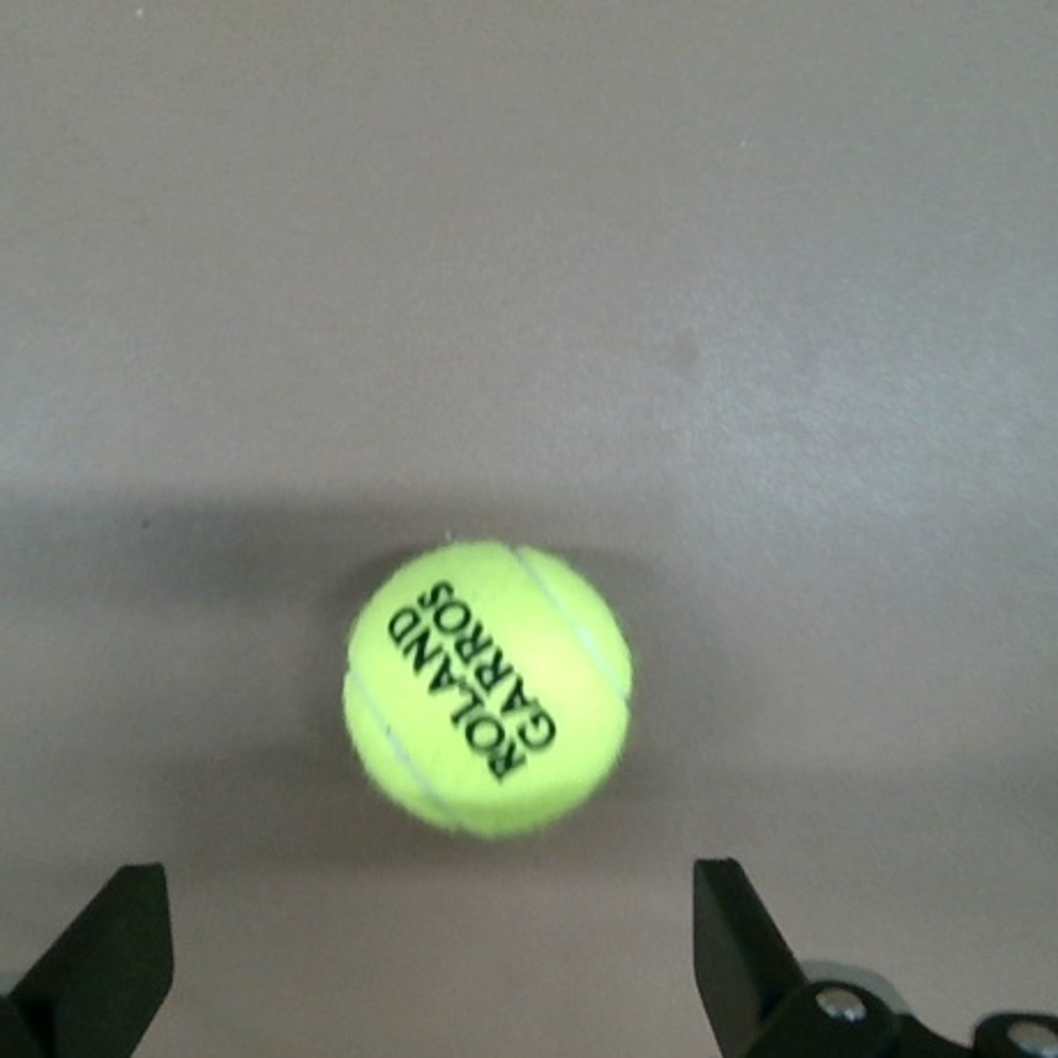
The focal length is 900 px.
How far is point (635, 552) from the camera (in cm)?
23.8
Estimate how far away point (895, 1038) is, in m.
0.10
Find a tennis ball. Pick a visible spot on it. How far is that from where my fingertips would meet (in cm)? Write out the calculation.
Where the fingertips would meet: at (432, 881), depth ≈ 16.4 cm
Tennis ball: at (489, 658), depth ≈ 18.8 cm
Ahead = object depth − fingertip depth = 18.8 − 16.4 = 2.4 cm
Right of the fingertips ≈ 1.0 cm
Down from the fingertips ≈ -3.9 cm
Total distance = √(ahead² + right² + down²) = √(2.4² + 1.0² + (-3.9)²) = 4.7 cm
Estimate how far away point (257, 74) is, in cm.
23.7
